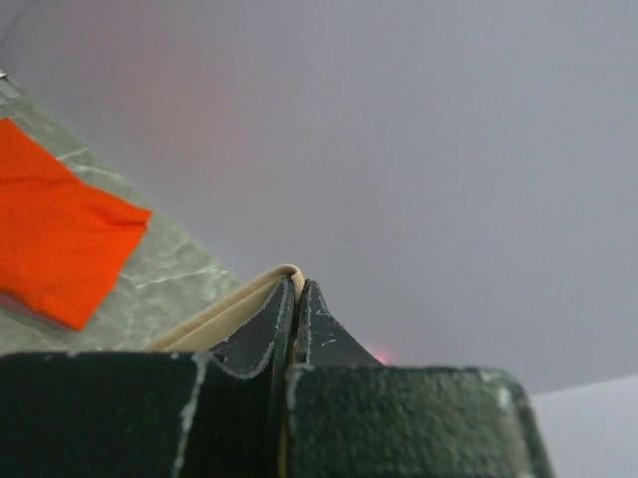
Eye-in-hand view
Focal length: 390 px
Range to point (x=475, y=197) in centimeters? 60.9
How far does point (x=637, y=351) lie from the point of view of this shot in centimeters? 76.5
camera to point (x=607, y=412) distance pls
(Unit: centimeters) 80.2
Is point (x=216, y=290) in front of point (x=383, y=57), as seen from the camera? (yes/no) No.
